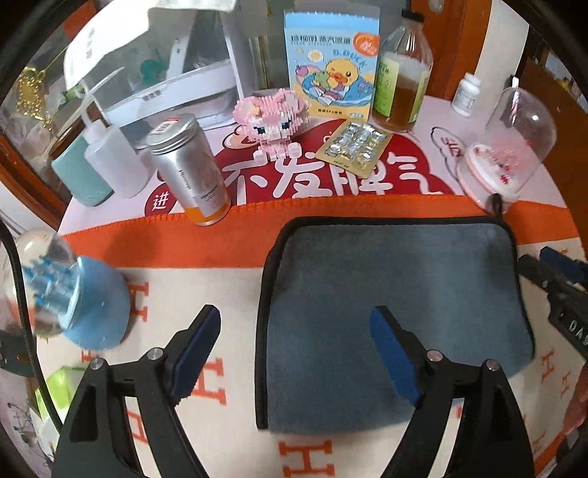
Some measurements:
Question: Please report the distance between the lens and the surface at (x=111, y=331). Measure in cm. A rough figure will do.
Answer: 16

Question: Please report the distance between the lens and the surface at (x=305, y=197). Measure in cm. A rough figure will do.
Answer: 24

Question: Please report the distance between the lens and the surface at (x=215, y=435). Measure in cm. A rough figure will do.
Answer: 14

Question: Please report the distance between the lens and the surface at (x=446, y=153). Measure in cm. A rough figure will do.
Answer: 27

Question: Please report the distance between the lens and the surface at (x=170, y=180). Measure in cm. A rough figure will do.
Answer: 17

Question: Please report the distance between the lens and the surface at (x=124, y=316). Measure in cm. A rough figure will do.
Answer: 18

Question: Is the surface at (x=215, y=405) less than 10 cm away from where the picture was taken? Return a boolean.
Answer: false

